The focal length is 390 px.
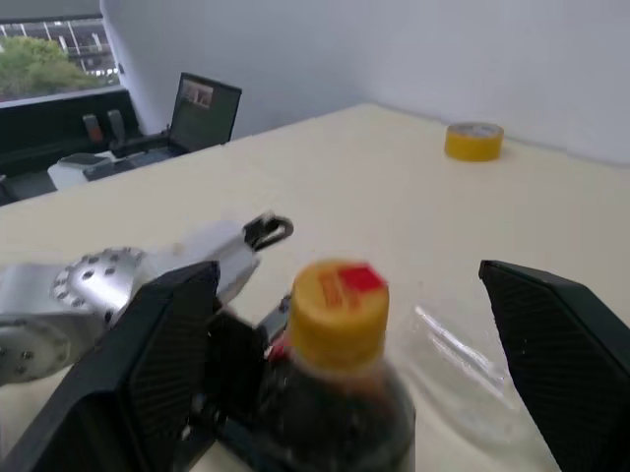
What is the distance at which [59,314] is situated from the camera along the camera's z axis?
7.39 inches

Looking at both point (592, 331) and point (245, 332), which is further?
point (245, 332)

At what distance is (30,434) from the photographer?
0.172ft

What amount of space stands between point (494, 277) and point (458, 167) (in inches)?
20.27

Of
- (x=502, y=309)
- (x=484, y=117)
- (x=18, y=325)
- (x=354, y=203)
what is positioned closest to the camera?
(x=502, y=309)

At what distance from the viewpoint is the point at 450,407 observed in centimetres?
26.1

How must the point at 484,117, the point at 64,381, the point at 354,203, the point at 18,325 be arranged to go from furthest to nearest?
1. the point at 484,117
2. the point at 354,203
3. the point at 18,325
4. the point at 64,381

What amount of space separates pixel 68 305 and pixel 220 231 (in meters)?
0.09

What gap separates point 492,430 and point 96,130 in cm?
168.2

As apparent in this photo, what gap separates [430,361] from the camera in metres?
0.29

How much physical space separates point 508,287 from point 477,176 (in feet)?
1.65

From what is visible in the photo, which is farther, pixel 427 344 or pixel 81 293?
pixel 427 344

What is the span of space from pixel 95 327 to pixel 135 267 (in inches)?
1.36

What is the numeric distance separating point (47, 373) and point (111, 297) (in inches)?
2.35

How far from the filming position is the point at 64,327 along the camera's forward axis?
19.2cm

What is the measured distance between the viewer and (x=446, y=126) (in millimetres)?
709

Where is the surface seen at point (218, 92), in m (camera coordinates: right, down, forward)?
(-0.213, -0.333, 0.898)

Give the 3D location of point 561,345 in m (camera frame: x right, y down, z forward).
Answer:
(0.046, 0.020, 0.070)

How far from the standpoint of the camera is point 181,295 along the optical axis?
0.254 feet

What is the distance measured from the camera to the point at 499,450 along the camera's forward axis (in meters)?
0.24

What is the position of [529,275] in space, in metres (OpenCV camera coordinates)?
(0.046, 0.008, 0.082)

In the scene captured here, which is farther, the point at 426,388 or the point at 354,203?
the point at 354,203

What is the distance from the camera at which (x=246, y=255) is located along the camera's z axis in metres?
0.18
